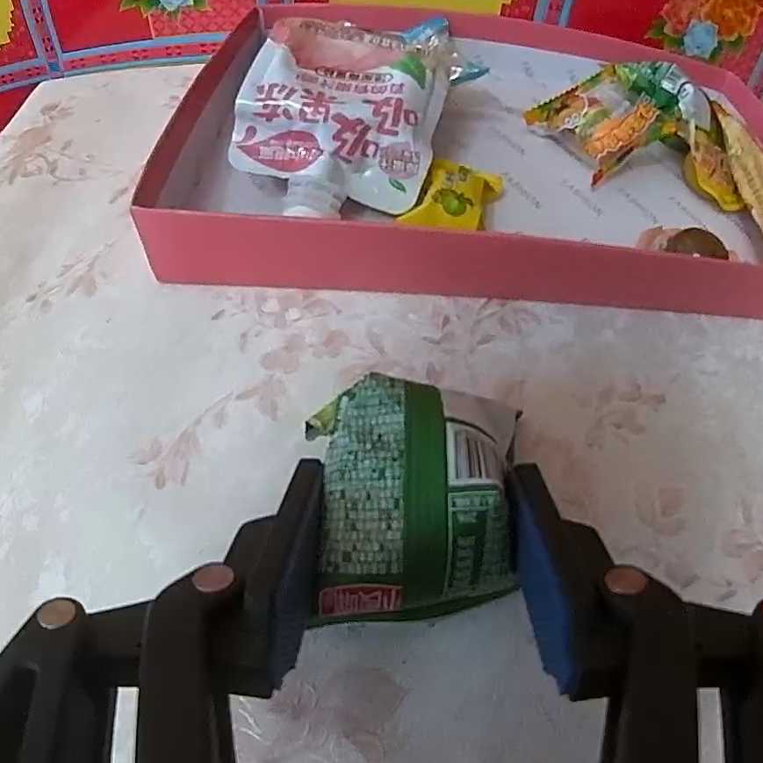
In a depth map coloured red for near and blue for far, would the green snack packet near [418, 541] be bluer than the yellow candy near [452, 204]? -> no
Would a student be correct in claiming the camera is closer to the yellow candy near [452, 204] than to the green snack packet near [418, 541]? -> no
